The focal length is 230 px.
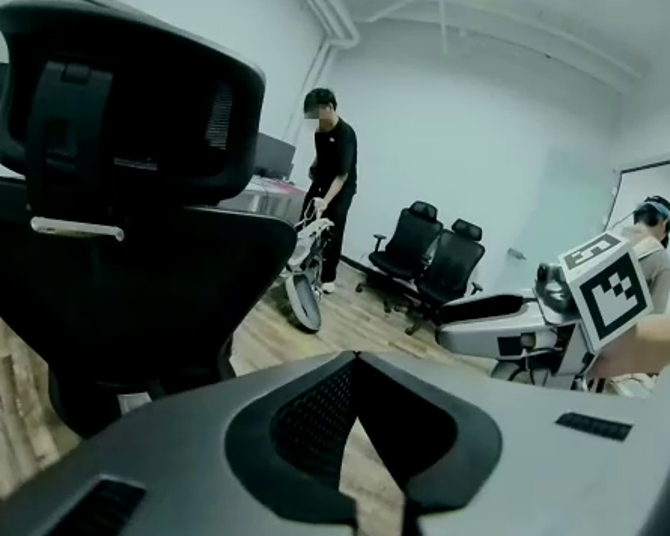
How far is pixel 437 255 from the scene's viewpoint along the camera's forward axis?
7.647ft

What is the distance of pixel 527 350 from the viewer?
0.530ft

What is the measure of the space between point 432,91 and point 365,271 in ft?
7.991

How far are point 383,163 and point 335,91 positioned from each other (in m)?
1.256

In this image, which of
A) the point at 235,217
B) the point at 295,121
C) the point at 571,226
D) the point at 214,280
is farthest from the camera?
the point at 295,121

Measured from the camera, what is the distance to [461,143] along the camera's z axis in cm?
210.2

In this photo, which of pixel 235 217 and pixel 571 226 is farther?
pixel 571 226

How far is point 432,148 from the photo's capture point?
2.247 m

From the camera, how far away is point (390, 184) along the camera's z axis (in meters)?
2.551

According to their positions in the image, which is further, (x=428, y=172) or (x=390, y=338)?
(x=428, y=172)

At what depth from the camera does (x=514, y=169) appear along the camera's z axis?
75.43 inches

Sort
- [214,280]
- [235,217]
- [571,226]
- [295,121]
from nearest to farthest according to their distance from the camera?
[235,217], [214,280], [571,226], [295,121]

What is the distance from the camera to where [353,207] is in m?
2.812

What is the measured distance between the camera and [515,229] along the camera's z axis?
2.047 metres

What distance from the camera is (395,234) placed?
2524mm

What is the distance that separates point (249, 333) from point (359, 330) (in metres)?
0.855

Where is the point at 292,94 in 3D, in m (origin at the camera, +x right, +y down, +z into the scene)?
(-0.558, -2.086, 2.295)

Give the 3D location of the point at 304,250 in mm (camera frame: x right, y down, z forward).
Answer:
(-210, -118, 1578)

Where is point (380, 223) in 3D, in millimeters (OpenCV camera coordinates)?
(553, -545, 2724)

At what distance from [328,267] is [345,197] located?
0.668 m

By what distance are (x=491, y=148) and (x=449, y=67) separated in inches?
45.72

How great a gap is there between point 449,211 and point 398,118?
1.298 metres

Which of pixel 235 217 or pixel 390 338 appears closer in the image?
pixel 235 217
